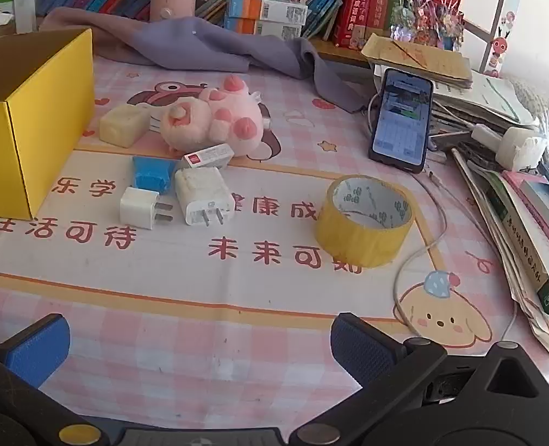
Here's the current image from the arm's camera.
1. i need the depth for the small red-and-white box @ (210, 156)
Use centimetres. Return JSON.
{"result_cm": 38.3}
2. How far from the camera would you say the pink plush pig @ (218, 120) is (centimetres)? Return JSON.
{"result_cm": 38.7}
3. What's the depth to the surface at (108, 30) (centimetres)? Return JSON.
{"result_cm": 57.7}
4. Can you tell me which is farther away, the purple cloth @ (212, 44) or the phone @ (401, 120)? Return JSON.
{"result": "purple cloth"}
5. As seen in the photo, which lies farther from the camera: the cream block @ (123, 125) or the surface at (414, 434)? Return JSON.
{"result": "cream block @ (123, 125)"}
